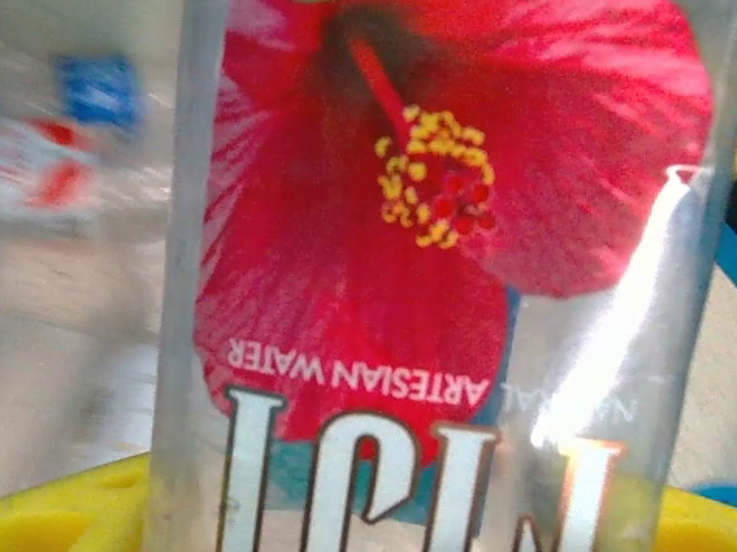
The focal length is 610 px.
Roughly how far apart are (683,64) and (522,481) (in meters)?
0.04

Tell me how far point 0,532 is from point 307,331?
4.6 centimetres

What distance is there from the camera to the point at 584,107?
5.4 centimetres

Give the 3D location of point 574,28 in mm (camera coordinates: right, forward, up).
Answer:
(18, 54, 22)

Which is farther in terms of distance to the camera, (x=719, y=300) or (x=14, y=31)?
(x=719, y=300)

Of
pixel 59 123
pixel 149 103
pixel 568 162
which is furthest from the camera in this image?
pixel 149 103

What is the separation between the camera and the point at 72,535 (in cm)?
6.9

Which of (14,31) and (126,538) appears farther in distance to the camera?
(14,31)

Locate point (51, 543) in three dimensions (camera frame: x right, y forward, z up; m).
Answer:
(-0.037, 0.070, -0.032)

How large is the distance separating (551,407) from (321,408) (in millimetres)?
21

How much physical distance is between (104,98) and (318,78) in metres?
0.34

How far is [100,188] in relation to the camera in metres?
0.32

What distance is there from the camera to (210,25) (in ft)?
0.18

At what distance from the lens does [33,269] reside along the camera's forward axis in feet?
1.14

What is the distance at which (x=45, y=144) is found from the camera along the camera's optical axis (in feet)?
1.03

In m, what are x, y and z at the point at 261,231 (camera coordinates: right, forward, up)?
(-0.010, 0.056, 0.004)

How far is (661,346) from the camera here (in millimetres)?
55

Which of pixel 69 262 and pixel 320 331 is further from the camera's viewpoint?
pixel 69 262

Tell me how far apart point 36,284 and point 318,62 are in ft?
1.13

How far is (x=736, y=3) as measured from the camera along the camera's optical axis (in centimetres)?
5.3

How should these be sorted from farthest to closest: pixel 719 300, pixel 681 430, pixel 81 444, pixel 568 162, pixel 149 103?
pixel 719 300, pixel 681 430, pixel 149 103, pixel 81 444, pixel 568 162

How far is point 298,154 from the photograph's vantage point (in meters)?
0.06

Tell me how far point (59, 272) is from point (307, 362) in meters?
0.34
